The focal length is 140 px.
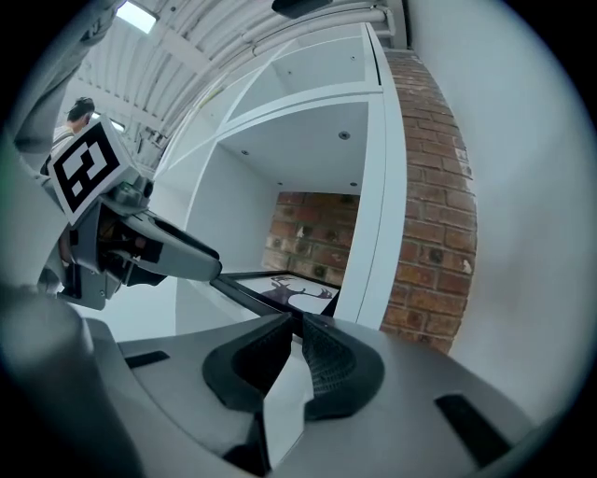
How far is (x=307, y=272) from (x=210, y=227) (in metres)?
0.319

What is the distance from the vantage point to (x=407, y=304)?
320 millimetres

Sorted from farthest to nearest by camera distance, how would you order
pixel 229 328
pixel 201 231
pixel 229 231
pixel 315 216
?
pixel 315 216 > pixel 229 231 > pixel 201 231 > pixel 229 328

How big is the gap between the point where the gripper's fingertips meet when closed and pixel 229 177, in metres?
0.322

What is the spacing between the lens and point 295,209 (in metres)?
0.526

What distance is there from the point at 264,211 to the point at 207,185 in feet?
0.636

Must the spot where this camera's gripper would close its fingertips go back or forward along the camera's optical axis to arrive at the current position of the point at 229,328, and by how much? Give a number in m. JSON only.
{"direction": "back", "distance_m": 0.035}

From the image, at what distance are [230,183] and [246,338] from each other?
0.339m

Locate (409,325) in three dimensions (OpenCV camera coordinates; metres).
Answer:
(0.317, 0.246, 0.300)

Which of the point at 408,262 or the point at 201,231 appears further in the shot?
the point at 408,262

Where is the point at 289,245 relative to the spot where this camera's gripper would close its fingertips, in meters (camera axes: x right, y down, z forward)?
(-0.025, -0.030, 0.403)

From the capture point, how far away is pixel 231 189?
0.317 meters

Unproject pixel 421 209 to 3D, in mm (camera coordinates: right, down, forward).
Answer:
(379, -90, 349)

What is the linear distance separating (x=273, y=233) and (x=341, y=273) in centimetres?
29.4

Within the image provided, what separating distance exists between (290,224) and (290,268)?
0.162m

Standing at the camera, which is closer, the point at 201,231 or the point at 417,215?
the point at 201,231

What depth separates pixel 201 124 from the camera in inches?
19.34

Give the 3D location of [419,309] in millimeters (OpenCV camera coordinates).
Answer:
(342, 200, 300)

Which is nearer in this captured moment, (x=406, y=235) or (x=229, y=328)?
(x=229, y=328)

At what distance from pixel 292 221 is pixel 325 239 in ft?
0.472

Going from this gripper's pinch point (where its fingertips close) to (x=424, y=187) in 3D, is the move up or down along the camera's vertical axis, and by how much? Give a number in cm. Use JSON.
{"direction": "up", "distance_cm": 22.1}

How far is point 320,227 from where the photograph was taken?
473mm

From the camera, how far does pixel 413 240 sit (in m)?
0.346

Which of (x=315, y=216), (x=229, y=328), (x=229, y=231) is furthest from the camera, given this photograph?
(x=315, y=216)

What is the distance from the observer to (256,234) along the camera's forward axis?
0.421 m

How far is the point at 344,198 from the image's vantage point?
0.453 metres

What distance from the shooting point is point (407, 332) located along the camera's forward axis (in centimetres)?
29.7
